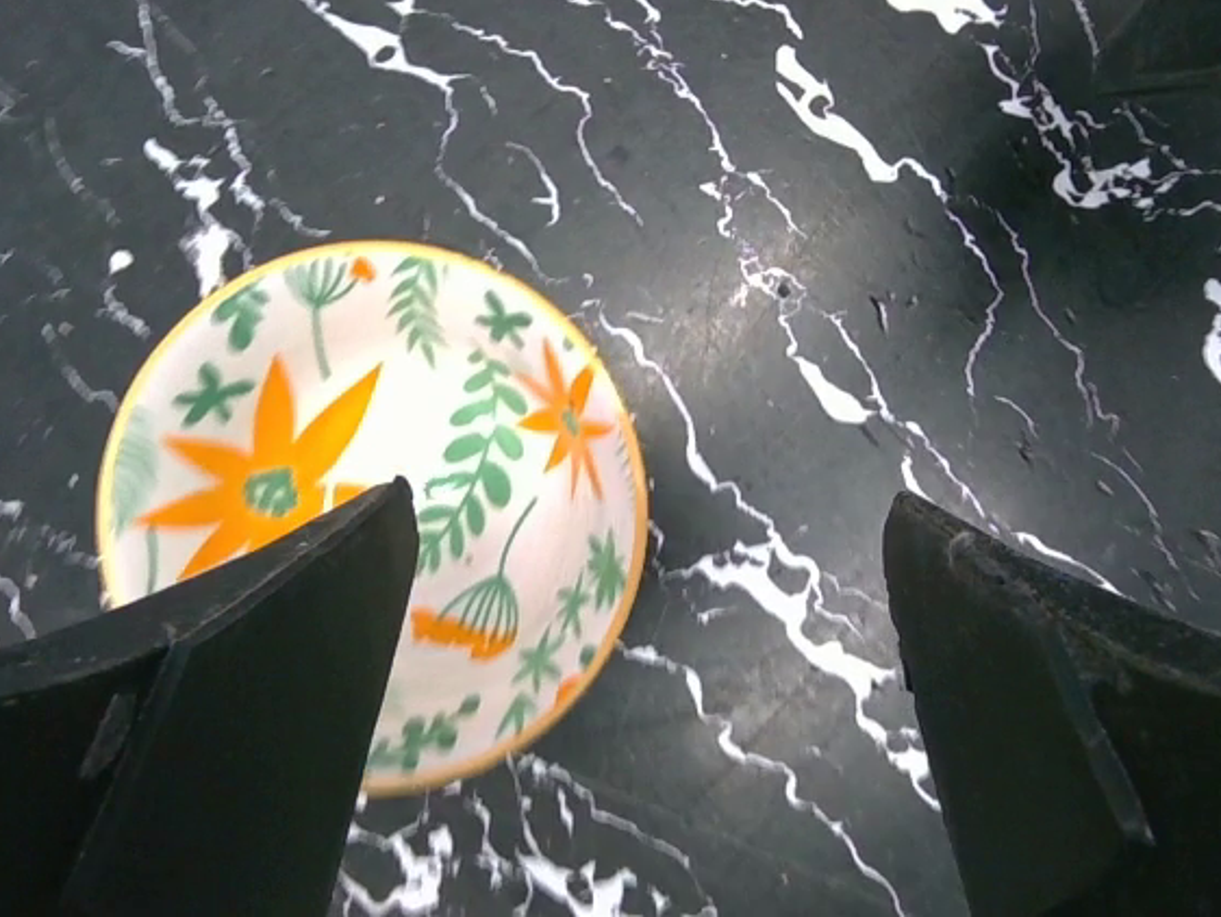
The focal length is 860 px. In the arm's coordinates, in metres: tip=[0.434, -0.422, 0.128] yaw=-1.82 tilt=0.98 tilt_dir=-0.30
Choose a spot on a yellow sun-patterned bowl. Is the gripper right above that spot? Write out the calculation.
Yellow sun-patterned bowl: at (346, 368)
Where the gripper would land: (636, 505)
Offset right in the picture ≈ -0.075 m
Offset up in the picture ≈ 0.036 m
Picture right, in the arm's axes = (cos(yaw), sin(yaw)) = (cos(-1.82), sin(-1.82)) = (-0.247, -0.969)
Picture up, in the arm's axes = (-sin(yaw), cos(yaw)) = (0.969, -0.247)
Move = offset right × picture right + offset up × picture up = -0.075 × (-0.247, -0.969) + 0.036 × (0.969, -0.247) = (0.053, 0.064) m
New position = tip + move = (0.434, -0.422) + (0.053, 0.064) = (0.487, -0.358) m
Distance to move = √(0.053² + 0.064²) = 0.083 m
Lined up (within 0.02 m)? 0.083 ≥ 0.02, so no
